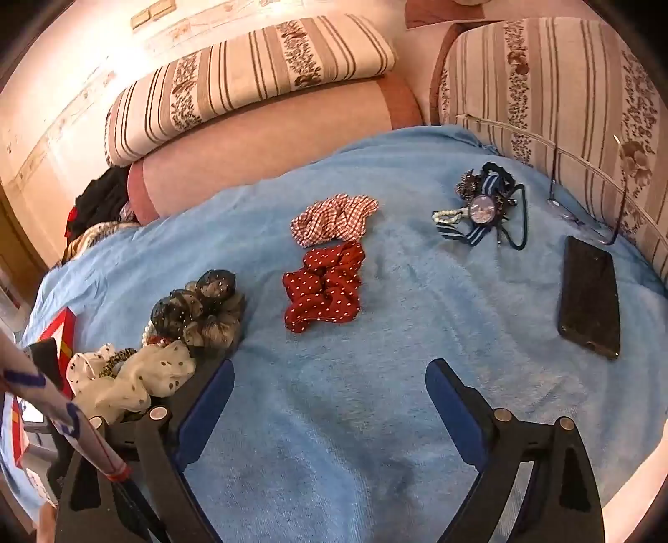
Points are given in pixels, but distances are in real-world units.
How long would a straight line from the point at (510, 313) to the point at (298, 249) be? 23.1 centimetres
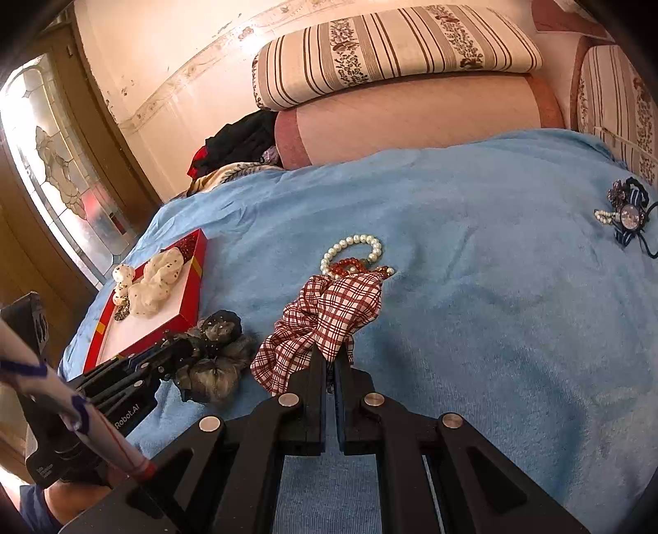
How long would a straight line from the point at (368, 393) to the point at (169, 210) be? 87.1 centimetres
